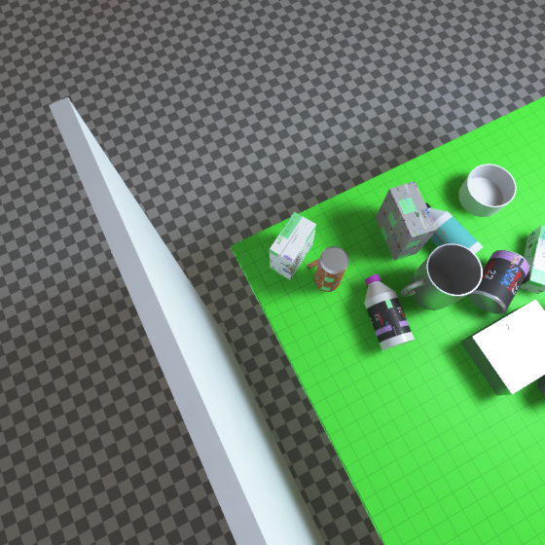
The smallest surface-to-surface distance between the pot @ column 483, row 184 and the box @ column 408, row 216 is 5.3 inches.
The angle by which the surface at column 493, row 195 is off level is 0 degrees.
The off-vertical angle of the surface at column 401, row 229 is 1 degree.
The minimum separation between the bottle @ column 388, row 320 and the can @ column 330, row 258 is 1.8 inches.
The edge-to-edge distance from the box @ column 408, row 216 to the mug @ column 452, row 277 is 1.2 inches.
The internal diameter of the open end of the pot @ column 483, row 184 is 3.8 inches.
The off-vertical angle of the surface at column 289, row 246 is 90 degrees.
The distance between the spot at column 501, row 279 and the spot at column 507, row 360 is 6.0 inches.
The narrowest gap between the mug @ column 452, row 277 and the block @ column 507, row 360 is 2.7 inches.
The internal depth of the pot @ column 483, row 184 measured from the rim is 1.9 inches.
